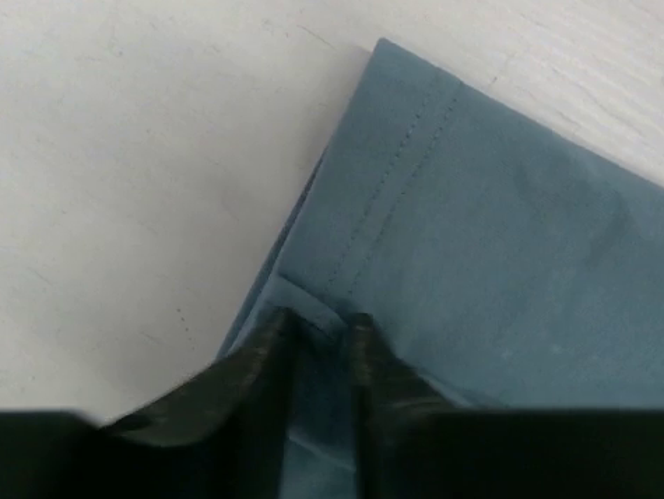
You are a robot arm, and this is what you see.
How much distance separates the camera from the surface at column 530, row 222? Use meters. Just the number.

0.150

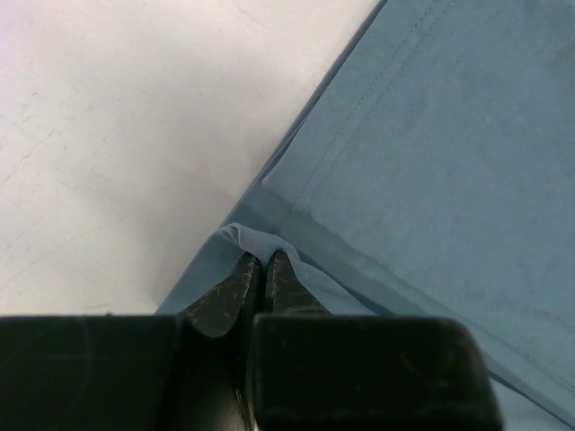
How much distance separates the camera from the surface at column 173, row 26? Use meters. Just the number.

0.157

